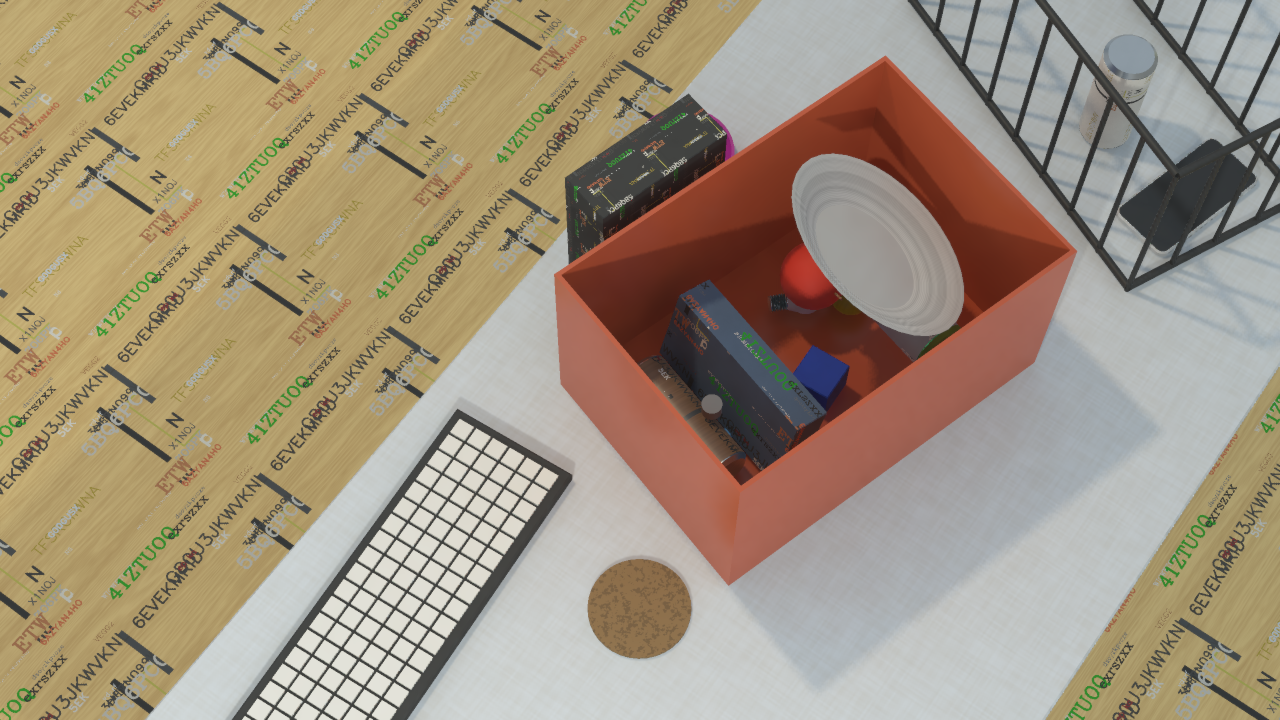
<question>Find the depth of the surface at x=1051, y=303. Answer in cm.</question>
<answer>From where the picture was taken, the surface at x=1051, y=303 is about 197 cm away.</answer>
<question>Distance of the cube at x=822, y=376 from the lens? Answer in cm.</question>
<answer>The camera's distance to the cube at x=822, y=376 comes out to 203 cm.</answer>
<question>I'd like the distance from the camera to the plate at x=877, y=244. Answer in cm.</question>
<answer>Seen from the camera, the plate at x=877, y=244 lies at a depth of 196 cm.</answer>
